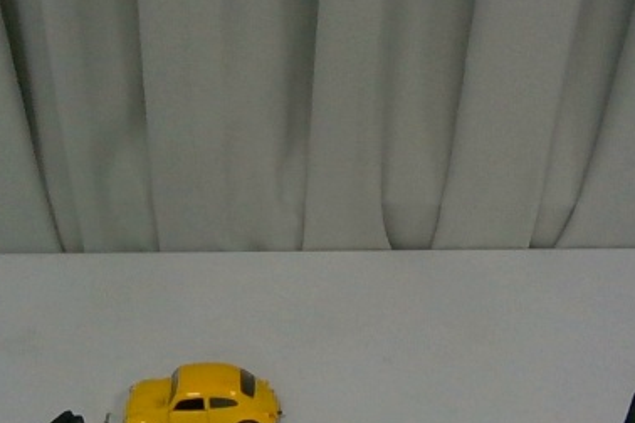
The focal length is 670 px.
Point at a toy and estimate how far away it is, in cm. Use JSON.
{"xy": [209, 400], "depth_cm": 40.2}
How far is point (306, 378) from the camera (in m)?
0.499
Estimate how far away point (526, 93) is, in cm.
53.1
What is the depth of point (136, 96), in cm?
54.8
